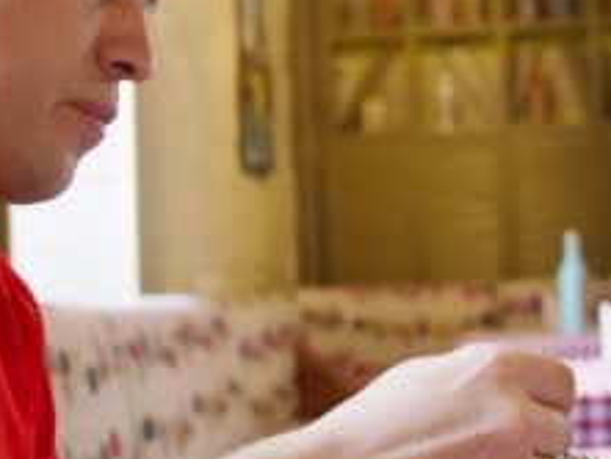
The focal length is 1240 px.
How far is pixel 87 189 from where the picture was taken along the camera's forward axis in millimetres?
3646

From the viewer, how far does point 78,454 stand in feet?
8.40

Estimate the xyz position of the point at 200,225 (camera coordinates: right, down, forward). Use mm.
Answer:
(-375, -14, 4530)

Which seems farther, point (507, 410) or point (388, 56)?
point (388, 56)

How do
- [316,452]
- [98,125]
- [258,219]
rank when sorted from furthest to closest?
[258,219] > [98,125] > [316,452]

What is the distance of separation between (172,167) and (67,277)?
63cm

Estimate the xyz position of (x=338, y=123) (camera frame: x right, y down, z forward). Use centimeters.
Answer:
(18, -58, 675)

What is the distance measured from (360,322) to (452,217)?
3.41ft

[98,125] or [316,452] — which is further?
[98,125]

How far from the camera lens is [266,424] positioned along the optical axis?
15.0 ft

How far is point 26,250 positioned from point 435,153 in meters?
3.42

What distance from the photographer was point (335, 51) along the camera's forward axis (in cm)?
678

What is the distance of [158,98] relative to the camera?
397 centimetres

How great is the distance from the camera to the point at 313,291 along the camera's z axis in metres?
5.84

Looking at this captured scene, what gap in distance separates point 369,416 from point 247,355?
3606 millimetres

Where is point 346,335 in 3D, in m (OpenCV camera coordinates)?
(0.20, 0.50, 5.78)

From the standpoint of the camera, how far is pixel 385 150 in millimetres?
6658

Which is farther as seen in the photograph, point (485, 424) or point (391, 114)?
point (391, 114)

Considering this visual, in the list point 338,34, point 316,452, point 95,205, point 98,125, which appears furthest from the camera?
point 338,34

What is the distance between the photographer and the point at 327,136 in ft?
22.1

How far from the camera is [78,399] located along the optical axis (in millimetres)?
2582

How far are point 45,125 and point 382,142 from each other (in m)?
5.71

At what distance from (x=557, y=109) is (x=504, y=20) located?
0.55 metres
